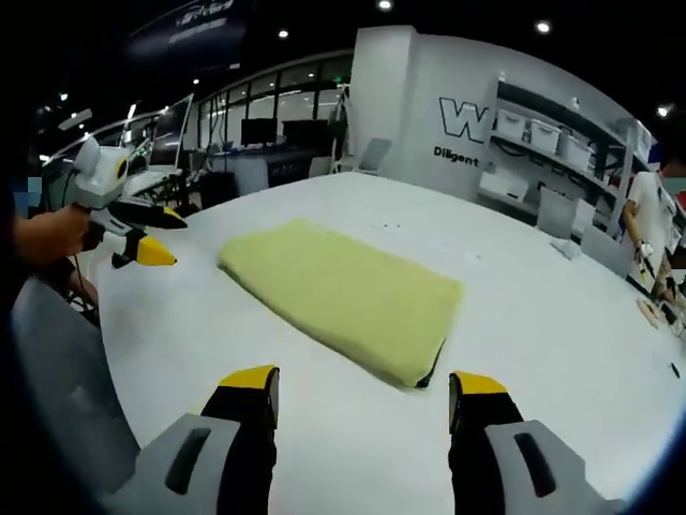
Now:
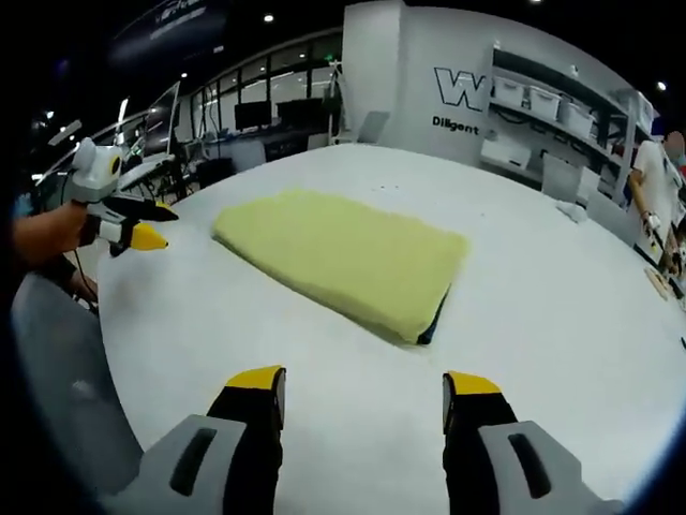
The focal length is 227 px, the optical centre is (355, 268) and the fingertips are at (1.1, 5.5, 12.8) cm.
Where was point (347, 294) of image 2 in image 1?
[348, 337]
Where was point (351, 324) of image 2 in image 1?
[351, 365]
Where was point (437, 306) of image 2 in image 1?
[435, 354]
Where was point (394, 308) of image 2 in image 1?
[394, 353]
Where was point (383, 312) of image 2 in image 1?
[383, 357]
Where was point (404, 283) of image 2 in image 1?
[404, 330]
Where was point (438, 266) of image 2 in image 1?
[436, 313]
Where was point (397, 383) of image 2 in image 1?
[396, 421]
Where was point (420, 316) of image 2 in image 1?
[419, 363]
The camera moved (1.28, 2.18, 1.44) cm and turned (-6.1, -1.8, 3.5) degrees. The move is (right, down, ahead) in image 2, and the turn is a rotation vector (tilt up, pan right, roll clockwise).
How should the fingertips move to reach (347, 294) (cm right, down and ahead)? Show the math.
Match in image 1: (348, 337)
Lens distortion: too large to triangulate
Depth: about 21.0 cm
Right of the camera = (x - centre x) * depth / focal length = (347 - 355) * 21.0 / 227 = -0.7 cm
Down from the camera = (y - centre y) * depth / focal length = (294 - 268) * 21.0 / 227 = 2.4 cm
Offset = (right, down, depth) - fingertips = (-0.7, 2.4, 21.0) - (1.1, 5.5, 12.8) = (-1.8, -3.1, 8.2) cm
Between the fingers? no
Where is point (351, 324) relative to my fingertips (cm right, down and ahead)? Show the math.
Match in image 1: (351, 365)
Lens distortion: too large to triangulate
Depth: about 20.3 cm
Right of the camera = (x - centre x) * depth / focal length = (351 - 355) * 20.3 / 227 = -0.4 cm
Down from the camera = (y - centre y) * depth / focal length = (324 - 268) * 20.3 / 227 = 5.0 cm
Offset = (right, down, depth) - fingertips = (-0.4, 5.0, 20.3) - (1.1, 5.5, 12.8) = (-1.5, -0.5, 7.5) cm
Between the fingers? no
